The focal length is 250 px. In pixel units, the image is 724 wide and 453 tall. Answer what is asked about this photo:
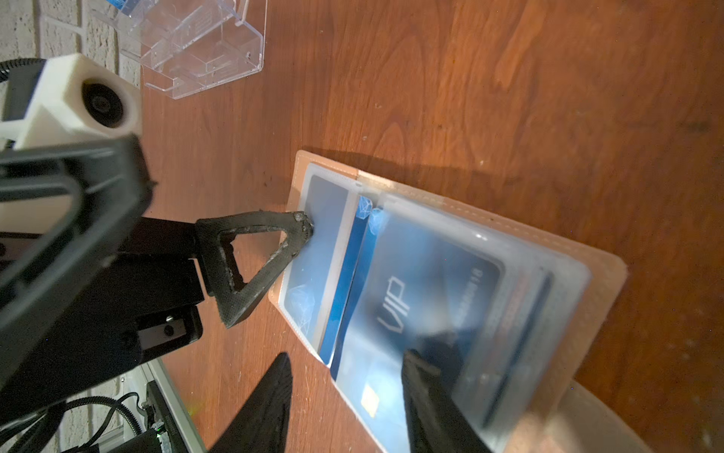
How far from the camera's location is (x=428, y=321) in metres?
0.099

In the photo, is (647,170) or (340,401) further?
(340,401)

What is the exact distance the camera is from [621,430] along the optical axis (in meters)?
0.078

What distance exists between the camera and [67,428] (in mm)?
483

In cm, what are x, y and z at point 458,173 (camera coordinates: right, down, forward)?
(4.5, -1.9, 10.5)

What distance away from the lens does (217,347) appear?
26.0 cm

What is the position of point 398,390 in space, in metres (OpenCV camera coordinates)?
(0.021, 0.067, 0.108)

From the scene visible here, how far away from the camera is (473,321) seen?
3.50 inches

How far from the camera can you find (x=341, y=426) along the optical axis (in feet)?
0.499

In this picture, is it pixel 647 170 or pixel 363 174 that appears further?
pixel 363 174

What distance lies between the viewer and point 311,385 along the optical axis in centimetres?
16.9

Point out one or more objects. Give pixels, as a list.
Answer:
- clear acrylic rack (204, 47)

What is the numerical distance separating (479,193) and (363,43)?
93mm

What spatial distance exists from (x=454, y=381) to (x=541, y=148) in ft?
0.272

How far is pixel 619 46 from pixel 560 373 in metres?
0.094

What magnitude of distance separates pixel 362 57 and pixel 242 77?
0.125 m

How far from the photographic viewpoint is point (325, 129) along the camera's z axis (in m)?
0.151

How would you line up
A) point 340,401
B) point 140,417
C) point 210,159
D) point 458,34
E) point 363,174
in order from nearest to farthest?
point 458,34 < point 363,174 < point 340,401 < point 210,159 < point 140,417
